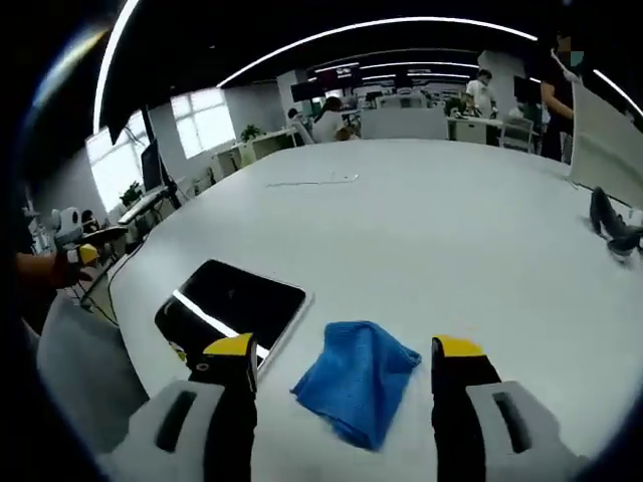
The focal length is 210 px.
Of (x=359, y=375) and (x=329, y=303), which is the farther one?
(x=329, y=303)

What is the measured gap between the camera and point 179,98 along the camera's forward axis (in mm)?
3001

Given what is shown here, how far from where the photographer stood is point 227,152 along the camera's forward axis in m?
4.000

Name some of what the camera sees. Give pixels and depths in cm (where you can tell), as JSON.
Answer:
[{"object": "white tabletop", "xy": [432, 231], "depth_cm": 29.2}, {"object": "mirror", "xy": [233, 304]}]

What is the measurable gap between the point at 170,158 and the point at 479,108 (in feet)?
19.619

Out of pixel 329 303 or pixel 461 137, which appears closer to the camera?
pixel 329 303

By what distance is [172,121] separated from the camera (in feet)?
10.073

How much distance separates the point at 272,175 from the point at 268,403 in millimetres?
723

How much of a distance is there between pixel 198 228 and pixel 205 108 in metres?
5.292

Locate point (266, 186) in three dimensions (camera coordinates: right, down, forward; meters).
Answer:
(-0.209, -0.186, 0.631)

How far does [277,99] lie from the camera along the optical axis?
16.620ft

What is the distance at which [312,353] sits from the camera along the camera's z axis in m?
0.179

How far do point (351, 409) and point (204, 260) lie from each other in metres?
0.356

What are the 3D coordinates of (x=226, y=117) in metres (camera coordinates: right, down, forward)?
(-2.689, -3.224, 4.163)

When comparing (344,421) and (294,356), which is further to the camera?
(294,356)

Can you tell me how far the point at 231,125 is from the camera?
432.0 cm

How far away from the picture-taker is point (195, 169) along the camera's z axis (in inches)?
151.33

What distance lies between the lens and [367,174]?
1.770 ft
